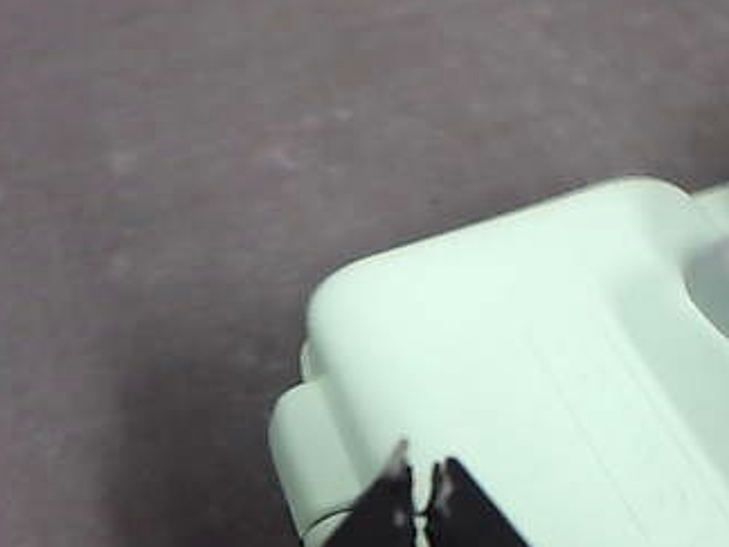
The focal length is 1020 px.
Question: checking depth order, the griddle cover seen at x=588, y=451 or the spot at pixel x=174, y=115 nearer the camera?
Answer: The griddle cover seen at x=588, y=451

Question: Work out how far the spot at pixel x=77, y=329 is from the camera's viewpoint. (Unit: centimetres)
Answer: 47.8 cm

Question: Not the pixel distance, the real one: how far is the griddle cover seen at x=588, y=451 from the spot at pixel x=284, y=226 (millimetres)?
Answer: 231 mm

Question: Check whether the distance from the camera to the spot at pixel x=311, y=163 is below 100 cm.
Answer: Yep

